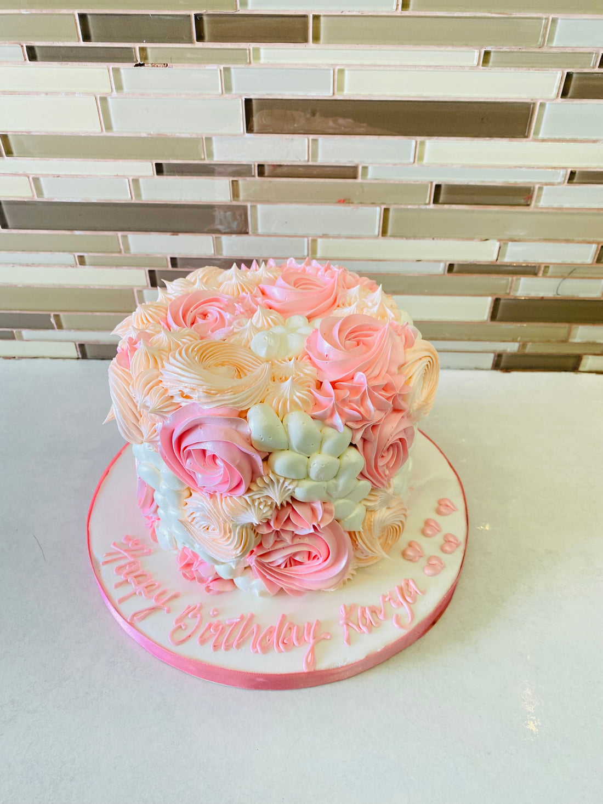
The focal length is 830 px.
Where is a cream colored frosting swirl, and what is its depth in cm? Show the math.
Location: (216, 375)
Opposite edges: (161, 369), (268, 380)
Size in pixels = sqrt((268 - 161)^2 + (380 - 369)^2) = 108 px
Real size: about 6.4 cm
Distance from the camera = focal length * real size / size in pixels = 830 * 6.4 / 108 = 49.2 cm
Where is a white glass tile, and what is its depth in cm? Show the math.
Location: (365, 56)
Opposite edges: (254, 55), (477, 56)
Size in pixels = sqrt((477 - 254)^2 + (56 - 55)^2) = 223 px
Real size: about 17.9 cm
Distance from the camera = focal length * real size / size in pixels = 830 * 17.9 / 223 = 66.6 cm
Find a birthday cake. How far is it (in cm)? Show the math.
Location: (272, 423)
Opposite edges: (262, 262), (282, 595)
Size in pixels = sqrt((282 - 262)^2 + (595 - 262)^2) = 334 px
Real size: about 20.8 cm
Distance from the camera = focal length * real size / size in pixels = 830 * 20.8 / 334 = 51.7 cm
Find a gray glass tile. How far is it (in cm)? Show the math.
Location: (387, 117)
Opposite edges: (245, 113), (527, 120)
Size in pixels = sqrt((527 - 245)^2 + (120 - 113)^2) = 282 px
Real size: about 23.5 cm
Distance from the camera = focal length * real size / size in pixels = 830 * 23.5 / 282 = 69.2 cm
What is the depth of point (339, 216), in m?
0.744
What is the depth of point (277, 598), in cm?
54.8
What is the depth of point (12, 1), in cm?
65.2
